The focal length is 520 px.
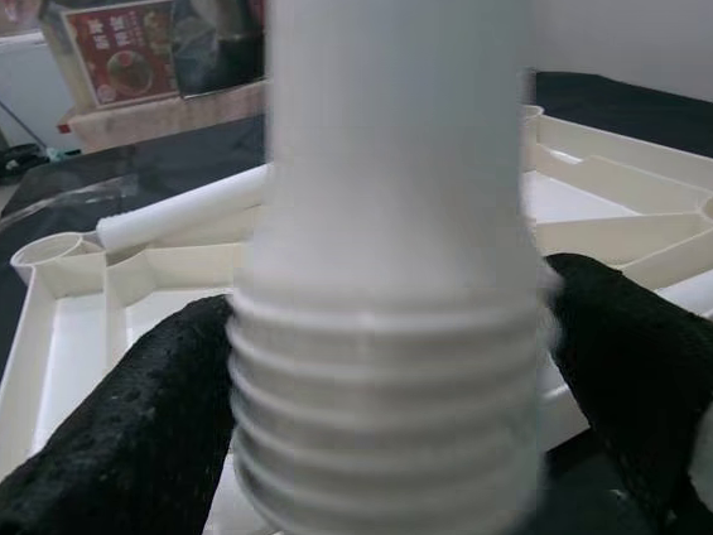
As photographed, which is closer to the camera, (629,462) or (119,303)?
(629,462)

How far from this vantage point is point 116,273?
1.194 feet

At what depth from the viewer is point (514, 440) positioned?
74 mm

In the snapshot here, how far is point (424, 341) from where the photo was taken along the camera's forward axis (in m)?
0.066

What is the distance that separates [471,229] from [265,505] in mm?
51

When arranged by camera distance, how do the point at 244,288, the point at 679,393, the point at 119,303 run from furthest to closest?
1. the point at 119,303
2. the point at 244,288
3. the point at 679,393

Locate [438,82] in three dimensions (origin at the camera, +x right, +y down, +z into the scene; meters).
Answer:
(0.011, -0.025, 0.069)

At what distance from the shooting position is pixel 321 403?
0.070 meters

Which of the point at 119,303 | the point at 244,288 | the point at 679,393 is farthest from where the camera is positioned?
the point at 119,303

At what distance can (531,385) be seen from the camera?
0.076m

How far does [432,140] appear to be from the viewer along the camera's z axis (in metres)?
0.070

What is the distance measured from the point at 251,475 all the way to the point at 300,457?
0.012 m

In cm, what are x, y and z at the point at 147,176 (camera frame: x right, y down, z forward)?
(-24.8, -10.8, 62.3)

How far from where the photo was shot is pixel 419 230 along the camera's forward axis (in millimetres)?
70

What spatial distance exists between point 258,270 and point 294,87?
0.028m

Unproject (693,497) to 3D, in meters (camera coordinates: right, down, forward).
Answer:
(0.040, 0.027, 0.059)

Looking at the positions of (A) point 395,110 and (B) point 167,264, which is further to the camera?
(B) point 167,264

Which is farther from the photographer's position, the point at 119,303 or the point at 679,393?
the point at 119,303

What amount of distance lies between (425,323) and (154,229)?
1.159ft

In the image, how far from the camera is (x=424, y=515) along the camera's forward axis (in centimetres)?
6.7

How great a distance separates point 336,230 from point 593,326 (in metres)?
0.040

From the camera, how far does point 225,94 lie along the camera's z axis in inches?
40.01

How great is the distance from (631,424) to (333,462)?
4.1cm
